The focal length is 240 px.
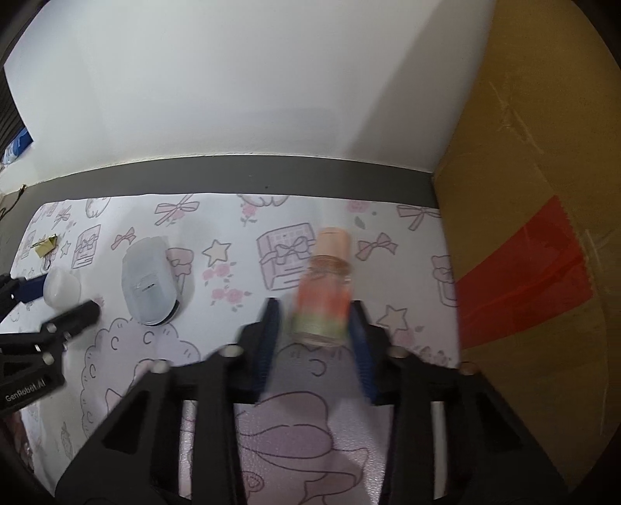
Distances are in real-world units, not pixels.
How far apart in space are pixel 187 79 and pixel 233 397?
8.32 inches

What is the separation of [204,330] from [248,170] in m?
0.129

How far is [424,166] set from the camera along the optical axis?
0.202 metres

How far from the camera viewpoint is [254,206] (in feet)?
0.542

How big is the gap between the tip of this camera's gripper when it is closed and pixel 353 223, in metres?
0.066

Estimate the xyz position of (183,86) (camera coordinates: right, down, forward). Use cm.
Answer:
(-10.4, -13.1, 14.5)

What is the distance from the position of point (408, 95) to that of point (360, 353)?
177 mm

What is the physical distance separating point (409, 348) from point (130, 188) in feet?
0.880

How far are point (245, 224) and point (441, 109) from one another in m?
0.178

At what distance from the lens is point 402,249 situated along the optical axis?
148 mm

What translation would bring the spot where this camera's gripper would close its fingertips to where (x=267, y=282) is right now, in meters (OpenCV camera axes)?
(-0.025, -0.016, 0.007)

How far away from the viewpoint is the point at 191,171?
0.190 metres

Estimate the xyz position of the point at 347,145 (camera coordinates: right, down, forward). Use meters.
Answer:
(0.034, -0.088, 0.195)

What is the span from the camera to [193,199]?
171 millimetres

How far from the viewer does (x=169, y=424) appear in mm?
49

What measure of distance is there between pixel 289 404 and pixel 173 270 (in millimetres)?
109

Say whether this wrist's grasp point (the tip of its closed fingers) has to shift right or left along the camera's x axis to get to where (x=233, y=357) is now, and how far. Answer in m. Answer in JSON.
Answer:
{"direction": "left", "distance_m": 0.027}

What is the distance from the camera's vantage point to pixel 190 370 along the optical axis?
68 mm

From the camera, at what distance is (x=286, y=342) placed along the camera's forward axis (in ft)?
0.393

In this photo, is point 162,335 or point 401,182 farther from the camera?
point 401,182

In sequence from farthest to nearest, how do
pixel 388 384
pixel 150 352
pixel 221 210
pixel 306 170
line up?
pixel 306 170, pixel 221 210, pixel 150 352, pixel 388 384

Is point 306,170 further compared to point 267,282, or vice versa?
point 306,170

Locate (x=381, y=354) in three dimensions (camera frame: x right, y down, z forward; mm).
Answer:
(26, 40, 79)

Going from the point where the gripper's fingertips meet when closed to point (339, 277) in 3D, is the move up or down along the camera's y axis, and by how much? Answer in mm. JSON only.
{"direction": "up", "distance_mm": 21}

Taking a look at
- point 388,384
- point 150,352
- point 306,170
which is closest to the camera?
point 388,384

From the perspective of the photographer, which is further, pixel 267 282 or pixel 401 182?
pixel 401 182

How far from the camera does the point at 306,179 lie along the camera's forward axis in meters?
0.182
